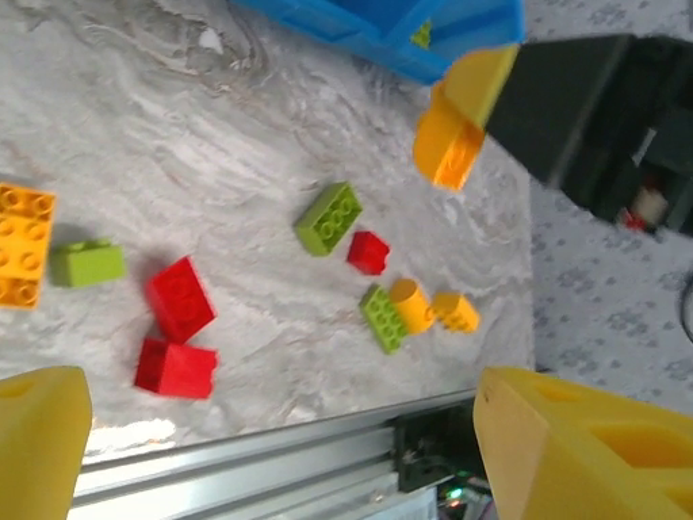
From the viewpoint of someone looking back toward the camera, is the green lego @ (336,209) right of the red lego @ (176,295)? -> no
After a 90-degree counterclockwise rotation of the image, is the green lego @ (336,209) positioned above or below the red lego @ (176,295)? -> above
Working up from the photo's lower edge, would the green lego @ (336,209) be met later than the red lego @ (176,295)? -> yes
